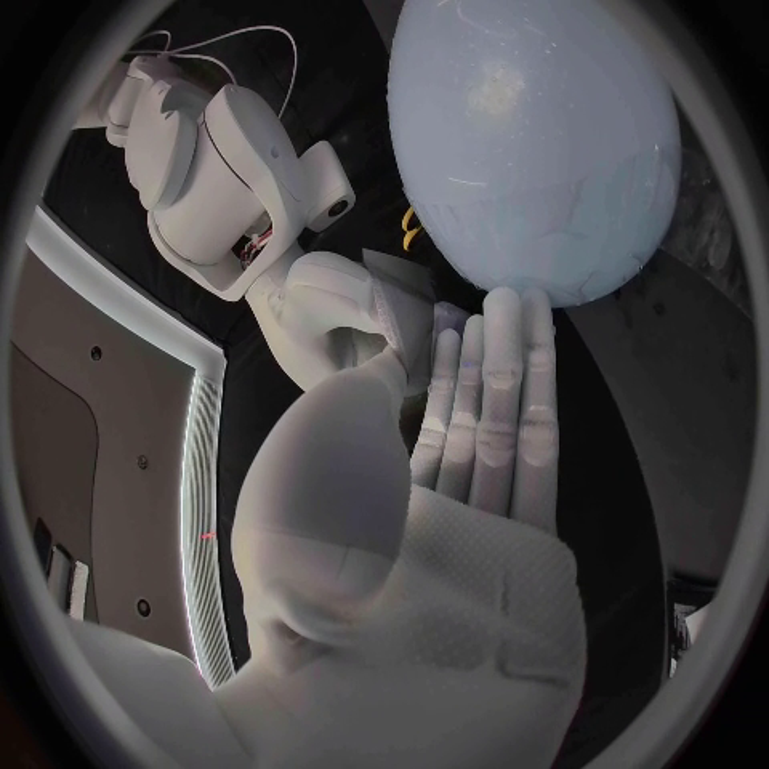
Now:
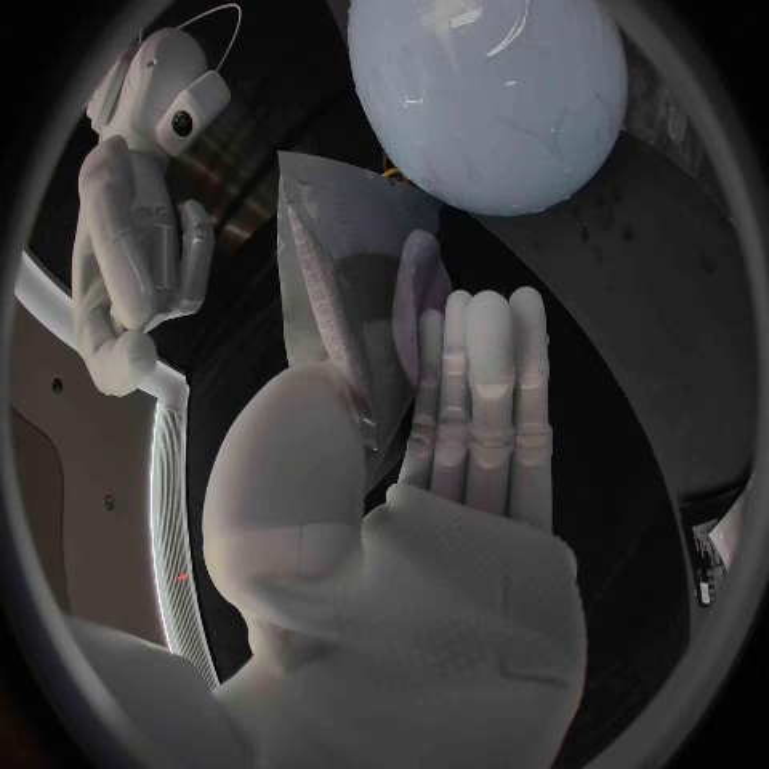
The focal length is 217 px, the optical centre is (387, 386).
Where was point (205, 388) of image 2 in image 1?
[242, 363]
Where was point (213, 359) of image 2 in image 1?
[251, 336]
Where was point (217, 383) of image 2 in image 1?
[253, 360]
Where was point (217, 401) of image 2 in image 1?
[253, 377]
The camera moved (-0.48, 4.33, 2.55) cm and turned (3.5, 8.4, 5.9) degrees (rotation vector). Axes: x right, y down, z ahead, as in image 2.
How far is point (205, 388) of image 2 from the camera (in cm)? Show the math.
Same point in image 1: (242, 363)
Lens distortion: too large to triangulate
Depth ≈ 102.9 cm
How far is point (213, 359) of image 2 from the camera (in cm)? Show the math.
Same point in image 1: (251, 336)
Lens distortion: too large to triangulate
Depth ≈ 106.5 cm
